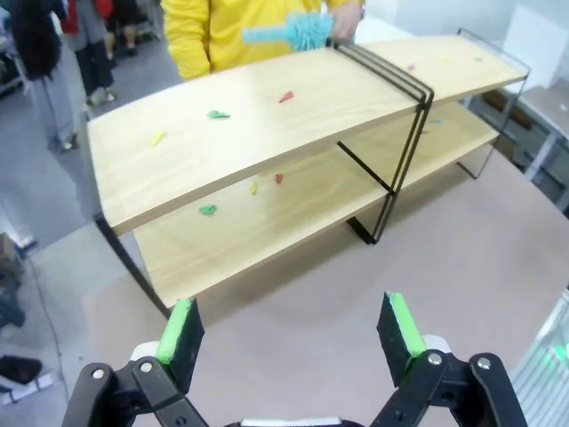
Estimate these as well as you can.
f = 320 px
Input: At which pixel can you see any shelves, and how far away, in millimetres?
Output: (266, 106), 366 millimetres
